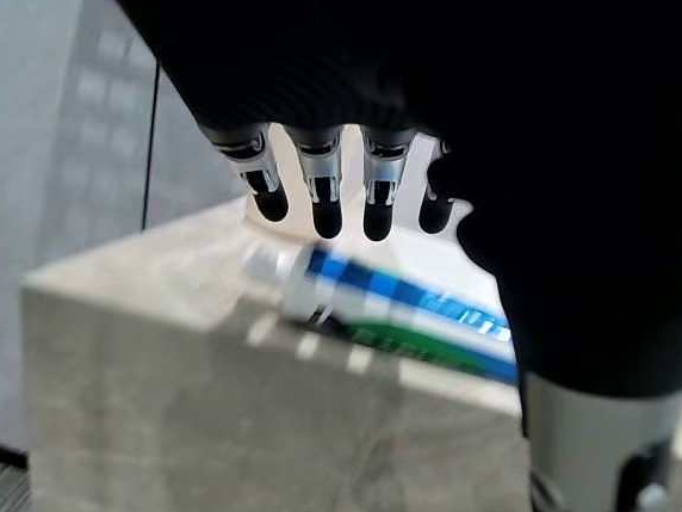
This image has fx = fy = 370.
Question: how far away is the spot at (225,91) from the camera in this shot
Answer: 0.081 m

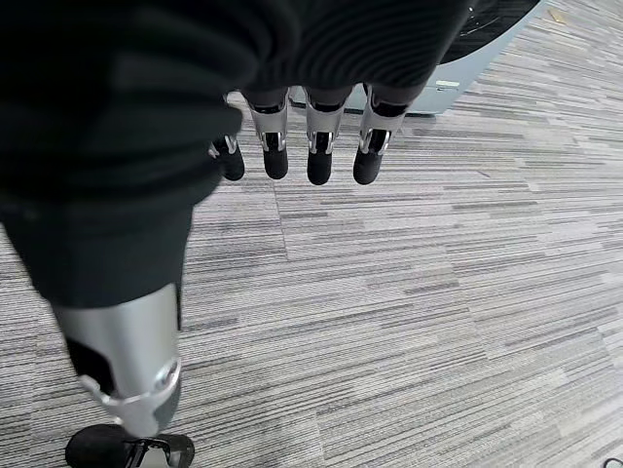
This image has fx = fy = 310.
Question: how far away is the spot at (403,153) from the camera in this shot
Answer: 0.909 m

